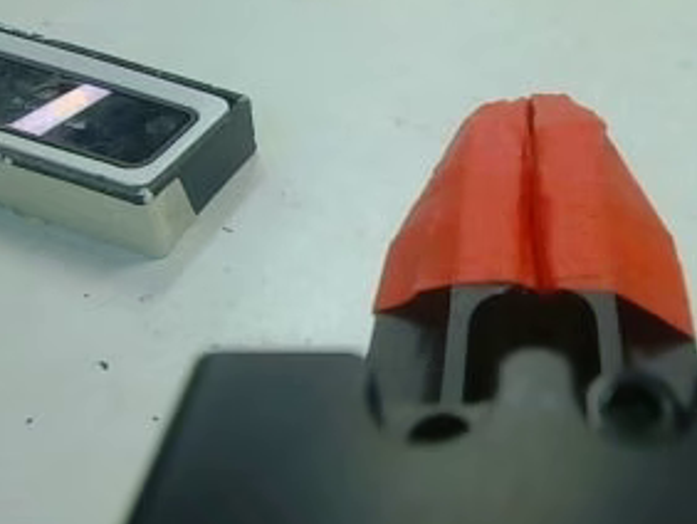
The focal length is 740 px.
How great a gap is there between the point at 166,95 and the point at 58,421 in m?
0.091

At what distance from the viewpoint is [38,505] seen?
0.553 feet

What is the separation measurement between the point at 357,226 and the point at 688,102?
134 mm

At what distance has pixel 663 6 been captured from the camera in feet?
0.959

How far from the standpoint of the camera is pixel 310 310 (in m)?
0.196

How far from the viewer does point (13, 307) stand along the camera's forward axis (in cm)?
20.1

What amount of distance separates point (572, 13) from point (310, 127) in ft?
0.420

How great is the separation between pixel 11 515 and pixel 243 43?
0.171m

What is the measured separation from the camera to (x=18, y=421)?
0.181 m

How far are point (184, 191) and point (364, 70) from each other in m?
0.089

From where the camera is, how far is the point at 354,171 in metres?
0.229

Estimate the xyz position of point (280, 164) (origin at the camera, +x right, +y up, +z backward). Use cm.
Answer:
(-2.0, 3.0, -23.2)

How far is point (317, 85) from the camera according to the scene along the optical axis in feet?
0.849

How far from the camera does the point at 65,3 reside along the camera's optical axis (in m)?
0.296

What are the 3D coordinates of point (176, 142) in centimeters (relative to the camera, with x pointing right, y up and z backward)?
(-4.4, 3.2, -20.8)

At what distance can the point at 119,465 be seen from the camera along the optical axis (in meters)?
0.172

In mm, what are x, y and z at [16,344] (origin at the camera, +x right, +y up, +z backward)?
(-74, -18, -194)
